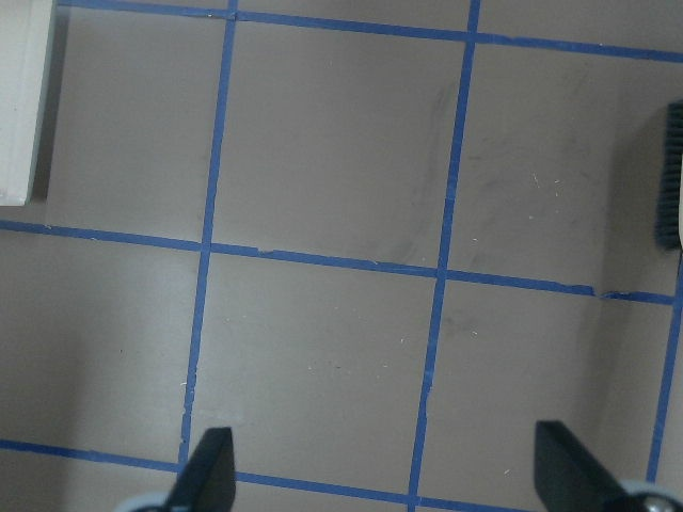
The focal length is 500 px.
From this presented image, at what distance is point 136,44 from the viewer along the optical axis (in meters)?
0.506

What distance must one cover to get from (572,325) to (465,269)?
4.76 inches

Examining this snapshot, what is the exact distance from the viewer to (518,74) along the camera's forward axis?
48.9cm

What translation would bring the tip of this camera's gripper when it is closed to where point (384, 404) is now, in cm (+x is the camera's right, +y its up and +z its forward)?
(3.1, -9.4, 35.0)

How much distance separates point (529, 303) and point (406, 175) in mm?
179

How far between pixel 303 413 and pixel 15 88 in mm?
452

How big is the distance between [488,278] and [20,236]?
0.490m

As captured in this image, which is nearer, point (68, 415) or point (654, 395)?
point (654, 395)

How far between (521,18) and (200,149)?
346mm

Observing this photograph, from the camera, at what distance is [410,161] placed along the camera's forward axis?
0.498 metres

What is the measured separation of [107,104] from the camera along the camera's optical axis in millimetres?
511

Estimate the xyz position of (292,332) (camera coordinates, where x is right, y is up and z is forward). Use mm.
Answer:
(-51, -77, 512)

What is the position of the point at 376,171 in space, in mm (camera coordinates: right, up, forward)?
(34, 87, 500)

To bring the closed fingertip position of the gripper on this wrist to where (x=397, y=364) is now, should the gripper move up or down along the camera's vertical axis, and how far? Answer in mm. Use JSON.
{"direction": "down", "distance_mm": 51}

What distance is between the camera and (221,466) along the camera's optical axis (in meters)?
0.132

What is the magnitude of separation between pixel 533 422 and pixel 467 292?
149mm

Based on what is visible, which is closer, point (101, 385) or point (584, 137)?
point (584, 137)

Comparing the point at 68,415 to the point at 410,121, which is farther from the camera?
the point at 68,415

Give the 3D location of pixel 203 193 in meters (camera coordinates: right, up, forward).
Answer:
(-0.143, 0.066, 0.510)

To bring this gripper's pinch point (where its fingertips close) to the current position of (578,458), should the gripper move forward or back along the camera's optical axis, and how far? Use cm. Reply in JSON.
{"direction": "back", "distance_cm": 3.9}

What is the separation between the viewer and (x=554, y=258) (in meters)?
0.495

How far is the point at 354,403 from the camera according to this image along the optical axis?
51.2cm

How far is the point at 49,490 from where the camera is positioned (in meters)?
0.533

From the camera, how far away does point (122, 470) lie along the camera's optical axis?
0.528 m

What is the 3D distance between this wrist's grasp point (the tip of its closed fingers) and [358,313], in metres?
0.347
